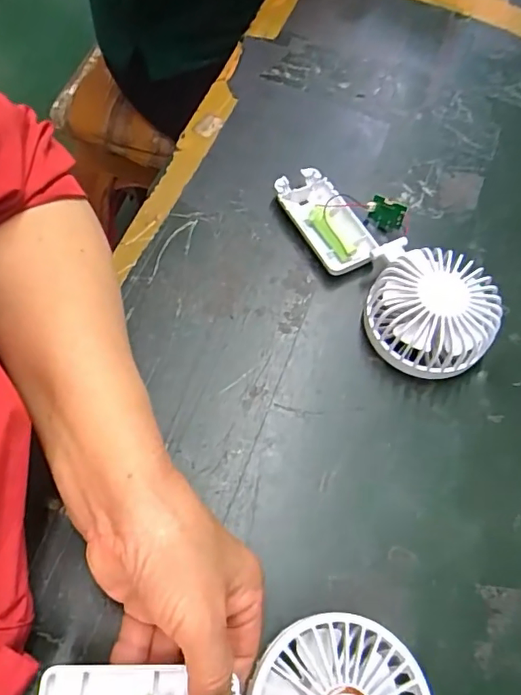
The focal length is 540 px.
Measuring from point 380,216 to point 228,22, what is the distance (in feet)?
1.149

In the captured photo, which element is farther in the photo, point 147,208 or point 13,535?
point 147,208

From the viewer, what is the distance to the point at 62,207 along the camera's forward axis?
0.939 ft

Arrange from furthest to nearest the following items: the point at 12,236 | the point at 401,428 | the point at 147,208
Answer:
the point at 147,208, the point at 401,428, the point at 12,236

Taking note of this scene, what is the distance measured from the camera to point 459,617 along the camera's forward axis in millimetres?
310

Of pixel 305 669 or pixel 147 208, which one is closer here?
pixel 305 669

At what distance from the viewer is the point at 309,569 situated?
0.317 metres

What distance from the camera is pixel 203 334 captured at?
0.380 m

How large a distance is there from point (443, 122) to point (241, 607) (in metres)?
0.427

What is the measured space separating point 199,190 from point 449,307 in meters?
0.214

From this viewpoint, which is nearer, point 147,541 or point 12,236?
point 147,541

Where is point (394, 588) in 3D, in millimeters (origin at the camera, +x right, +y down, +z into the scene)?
(79, 141, 315)

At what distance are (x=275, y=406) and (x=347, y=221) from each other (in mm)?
158

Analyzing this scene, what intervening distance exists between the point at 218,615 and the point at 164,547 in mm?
40

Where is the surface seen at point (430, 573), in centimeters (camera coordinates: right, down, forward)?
(10.1, 13.4, 32.0)

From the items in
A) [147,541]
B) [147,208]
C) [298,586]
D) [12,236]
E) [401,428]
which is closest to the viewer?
[147,541]

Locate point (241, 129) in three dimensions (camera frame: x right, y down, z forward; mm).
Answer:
(-16, -186, 458)

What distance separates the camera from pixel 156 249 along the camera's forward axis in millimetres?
406

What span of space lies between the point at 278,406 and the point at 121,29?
494 mm

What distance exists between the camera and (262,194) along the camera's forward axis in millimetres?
426

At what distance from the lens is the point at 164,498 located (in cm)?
24.6

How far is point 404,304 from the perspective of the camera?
349mm

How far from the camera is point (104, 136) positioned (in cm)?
74.6
